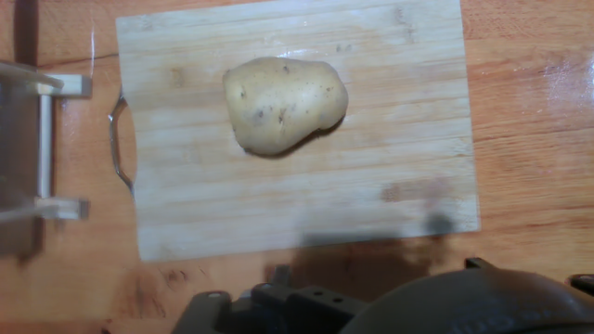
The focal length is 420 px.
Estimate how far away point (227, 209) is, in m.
0.41
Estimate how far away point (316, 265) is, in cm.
42.7
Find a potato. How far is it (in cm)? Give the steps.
Position in the image: (285, 93)
Edges: (231, 121), (337, 74)
Span in pixels = sqrt((337 - 231)**2 + (121 - 74)**2) = 116 px
Real span ~ 9.9 cm
Depth = focal length * real span / span in pixels = 420 * 9.9 / 116 = 35.8 cm
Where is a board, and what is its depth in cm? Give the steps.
Position in the image: (376, 181)
Edges: (136, 139), (468, 106)
Span in pixels = sqrt((468 - 136)**2 + (139 - 106)**2) = 334 px
Real span ~ 32.4 cm
Depth = focal length * real span / span in pixels = 420 * 32.4 / 334 = 40.7 cm
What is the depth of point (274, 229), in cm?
41.4
